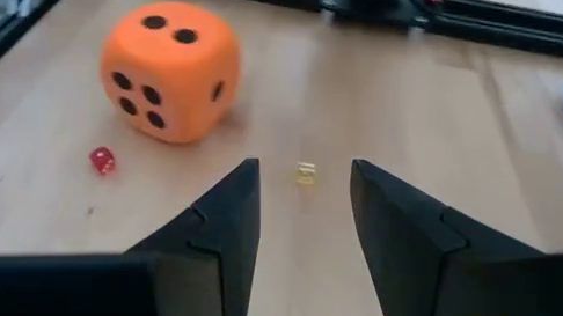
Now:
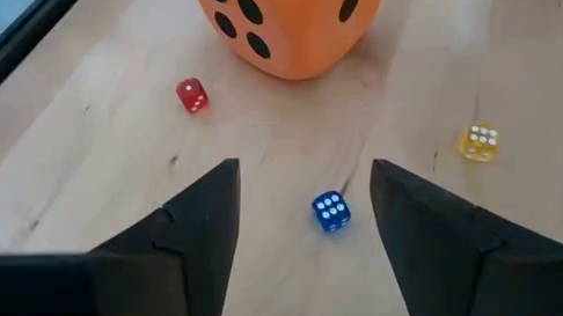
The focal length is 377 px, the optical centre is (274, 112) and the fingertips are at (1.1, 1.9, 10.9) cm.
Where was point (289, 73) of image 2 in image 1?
[179, 138]
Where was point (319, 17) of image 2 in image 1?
[199, 100]
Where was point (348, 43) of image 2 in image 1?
[217, 116]
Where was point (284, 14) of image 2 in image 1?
[177, 98]
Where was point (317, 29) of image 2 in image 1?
[198, 107]
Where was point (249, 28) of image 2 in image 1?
[150, 108]
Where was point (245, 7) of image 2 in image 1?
[147, 94]
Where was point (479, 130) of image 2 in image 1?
[303, 164]
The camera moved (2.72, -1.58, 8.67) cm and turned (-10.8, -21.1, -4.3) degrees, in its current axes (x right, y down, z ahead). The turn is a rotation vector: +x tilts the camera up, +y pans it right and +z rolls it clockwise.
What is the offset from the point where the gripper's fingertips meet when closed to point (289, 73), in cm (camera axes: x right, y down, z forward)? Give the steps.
In image 1: (179, 138)
Lens distortion: small
Without the rotation = (179, 138) rotated by (10.8, 21.1, 4.3) degrees = (321, 64)
Parallax in x = 321 - 289 = 32 px
Pixels from centre = 321 - 274 = 47 px
Depth = (focal length * move right - pixels from centre * move ahead) / parallax = (377 * 2.72 - 47 * 8.67) / 32 = (1025.44 - 407.49) / 32 = 617.95 / 32 = 19.3 cm
Right of the camera = (x - centre x) * depth / focal length = (289 - 274) * 19.3 / 377 = 0.8 cm
Down from the camera = (y - centre y) * depth / focal length = (73 - 112) * 19.3 / 377 = -2.0 cm
Offset = (right, down, depth) - fingertips = (0.8, -2.0, 19.3) - (1.1, 1.9, 10.9) = (-0.3, -3.9, 8.4) cm
Between the fingers? no
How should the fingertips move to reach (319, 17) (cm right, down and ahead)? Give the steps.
In image 1: (199, 100)
Lens distortion: small
Without the rotation = (199, 100) rotated by (10.8, 21.1, 4.3) degrees = (344, 27)
Parallax in x = 344 - 319 = 25 px
Pixels from centre = 344 - 274 = 70 px
Depth = (focal length * move right - pixels from centre * move ahead) / parallax = (377 * 2.72 - 70 * 8.67) / 25 = (1025.44 - 606.9) / 25 = 418.54 / 25 = 16.7 cm
Right of the camera = (x - centre x) * depth / focal length = (319 - 274) * 16.7 / 377 = 2.0 cm
Down from the camera = (y - centre y) * depth / focal length = (17 - 112) * 16.7 / 377 = -4.2 cm
Offset = (right, down, depth) - fingertips = (2.0, -4.2, 16.7) - (1.1, 1.9, 10.9) = (0.9, -6.1, 5.8) cm
Between the fingers? no
